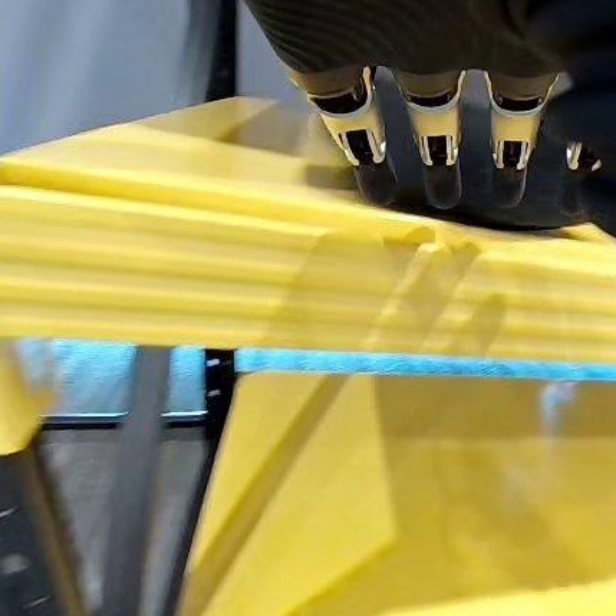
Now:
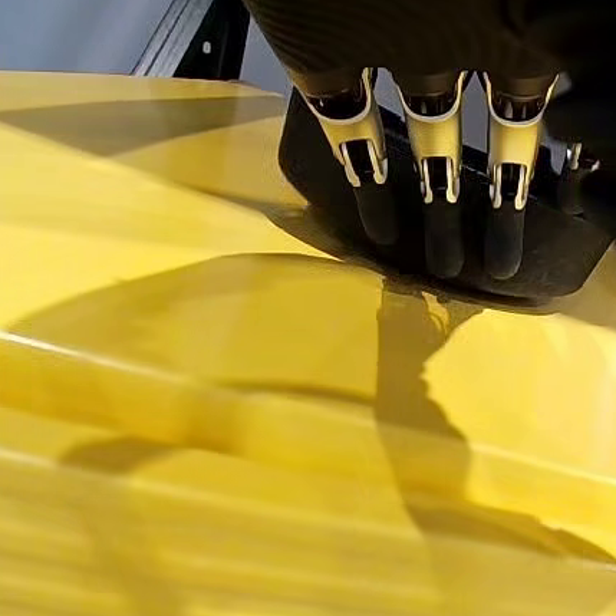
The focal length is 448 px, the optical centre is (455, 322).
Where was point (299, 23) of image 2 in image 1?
on the gripper
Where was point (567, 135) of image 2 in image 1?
on the gripper
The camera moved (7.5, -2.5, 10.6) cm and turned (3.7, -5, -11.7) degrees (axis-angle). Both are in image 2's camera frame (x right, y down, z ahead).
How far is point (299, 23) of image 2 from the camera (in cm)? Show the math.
In image 1: it moves with the camera, so can't triangulate
Depth ≈ 7.4 cm
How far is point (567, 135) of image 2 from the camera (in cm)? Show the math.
In image 1: it moves with the camera, so can't triangulate
Depth ≈ 6.6 cm
